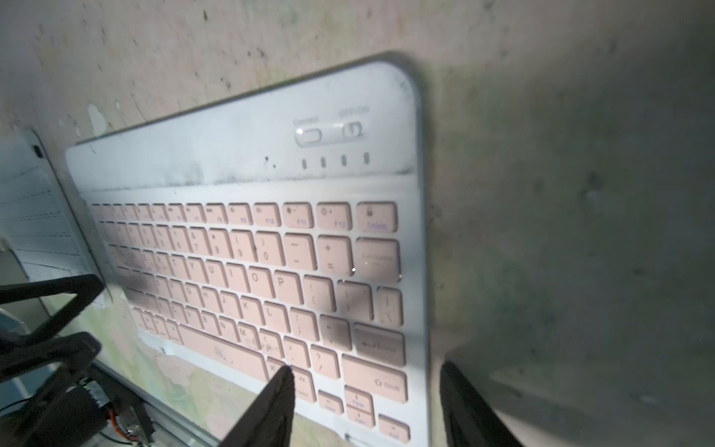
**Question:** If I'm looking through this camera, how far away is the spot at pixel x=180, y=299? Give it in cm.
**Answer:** 16.7 centimeters

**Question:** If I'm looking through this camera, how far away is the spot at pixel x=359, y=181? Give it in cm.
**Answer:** 8.5 centimeters

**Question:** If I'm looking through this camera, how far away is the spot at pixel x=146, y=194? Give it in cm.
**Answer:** 14.6 centimeters

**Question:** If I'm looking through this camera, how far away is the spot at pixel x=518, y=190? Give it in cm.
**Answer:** 6.8 centimeters

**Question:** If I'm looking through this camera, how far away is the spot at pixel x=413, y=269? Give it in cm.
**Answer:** 8.8 centimeters

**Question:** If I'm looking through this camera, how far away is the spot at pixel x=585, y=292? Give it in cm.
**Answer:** 6.8 centimeters

